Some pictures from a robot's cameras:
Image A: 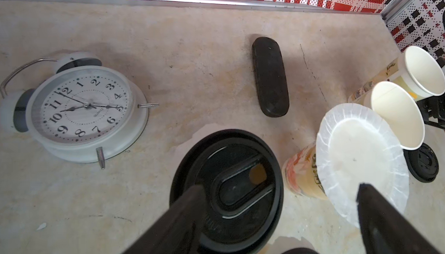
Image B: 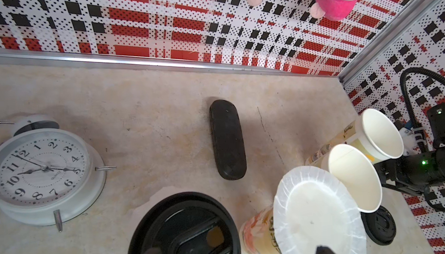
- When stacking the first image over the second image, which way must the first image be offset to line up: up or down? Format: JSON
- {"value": "down"}
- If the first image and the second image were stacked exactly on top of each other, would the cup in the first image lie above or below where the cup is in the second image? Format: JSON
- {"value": "above"}
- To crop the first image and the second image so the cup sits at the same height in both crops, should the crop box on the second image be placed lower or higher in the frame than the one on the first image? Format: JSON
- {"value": "lower"}
